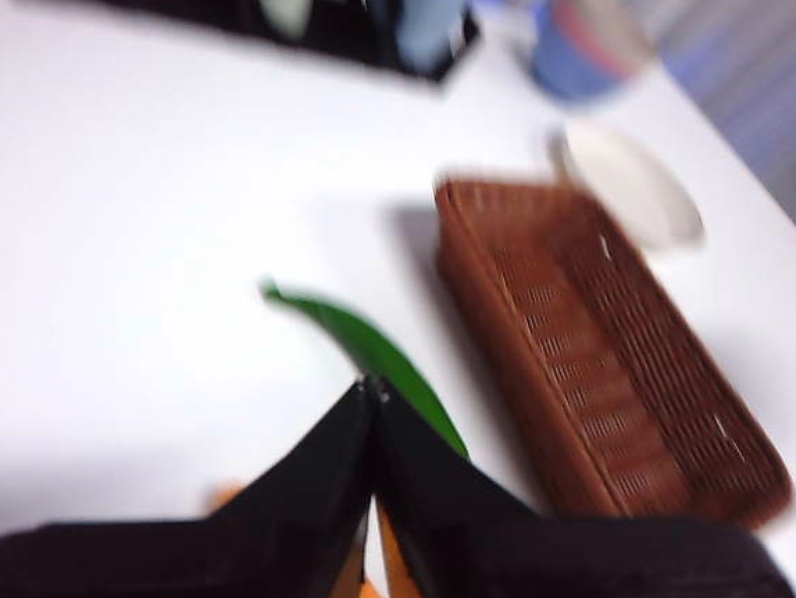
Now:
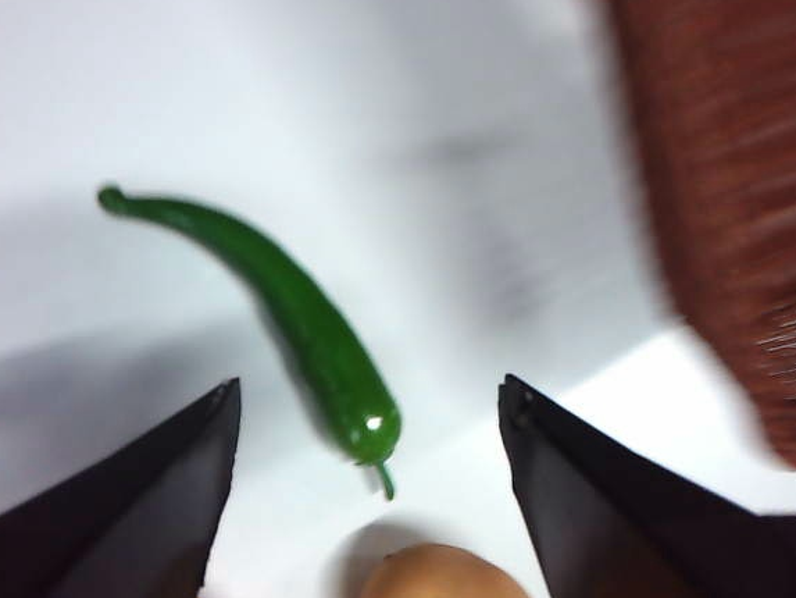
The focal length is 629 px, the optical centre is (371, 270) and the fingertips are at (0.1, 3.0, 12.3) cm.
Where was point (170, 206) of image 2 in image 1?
[315, 306]
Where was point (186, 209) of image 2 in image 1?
[328, 310]
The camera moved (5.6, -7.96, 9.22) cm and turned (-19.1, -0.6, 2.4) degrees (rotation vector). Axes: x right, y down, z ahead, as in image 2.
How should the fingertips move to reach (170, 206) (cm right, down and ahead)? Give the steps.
In image 1: (315, 306)
Lens distortion: small
Without the rotation = (315, 306) rotated by (19.1, 0.6, -2.4) degrees = (317, 94)
Parallax in x = 317 − 170 = 147 px
Pixels from centre = 317 − 371 = -54 px
Depth = (focal length × move right − pixels from centre × move ahead) ÷ parallax = (629 × 5.6 − (-54) × 9.22) ÷ 147 = (3522.4 − (-497.88)) ÷ 147 = 4020.28 ÷ 147 = 27.3 cm
Right of the camera = (x − centre x) × depth ÷ focal length = (170 − 371) × 27.3 ÷ 629 = -8.7 cm
Down from the camera = (y − centre y) × depth ÷ focal length = (206 − 270) × 27.3 ÷ 629 = -2.8 cm
From the fingertips = (right, down, depth) − fingertips = (-8.7, -2.8, 27.3) − (0.1, 3.0, 12.3) = (-8.8, -5.8, 15.0) cm
Between the fingers? no
